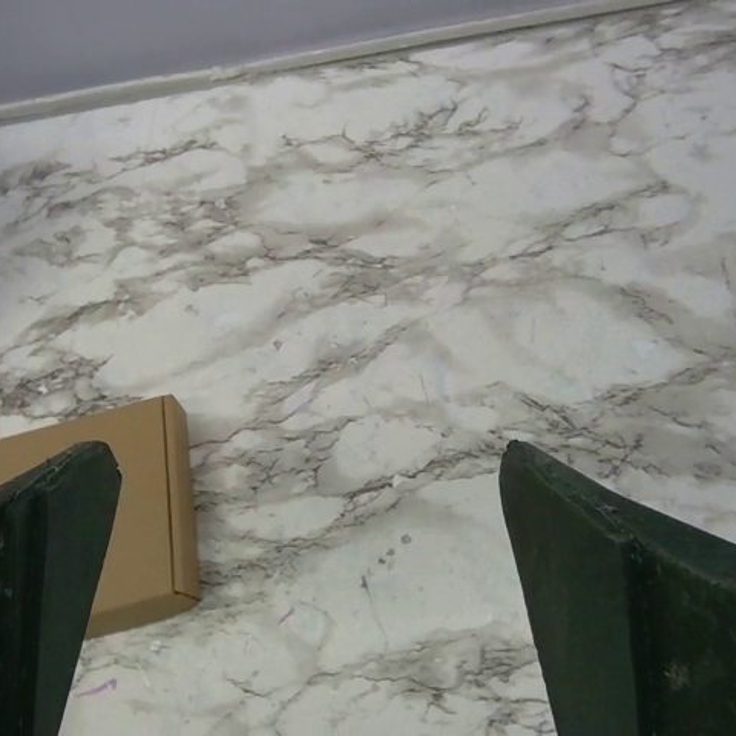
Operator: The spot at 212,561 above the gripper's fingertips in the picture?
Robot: no
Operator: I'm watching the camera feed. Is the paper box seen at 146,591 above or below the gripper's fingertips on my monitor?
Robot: below
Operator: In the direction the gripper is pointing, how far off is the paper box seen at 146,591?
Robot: roughly 2.7 inches
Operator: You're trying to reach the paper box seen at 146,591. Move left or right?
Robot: left
